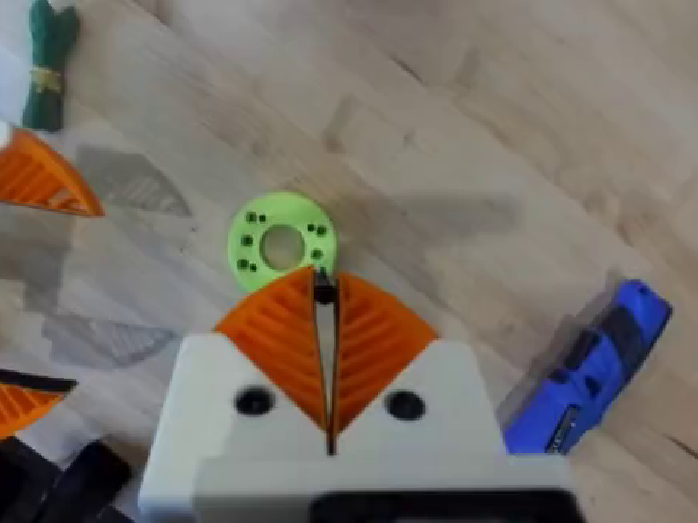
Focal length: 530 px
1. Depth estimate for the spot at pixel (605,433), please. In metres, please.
0.496 m
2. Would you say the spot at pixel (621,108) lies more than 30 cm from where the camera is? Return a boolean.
true
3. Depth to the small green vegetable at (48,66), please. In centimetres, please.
39.7 cm
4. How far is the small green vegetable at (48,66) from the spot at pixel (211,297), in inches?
8.8 in
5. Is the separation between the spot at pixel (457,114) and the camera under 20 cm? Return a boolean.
false
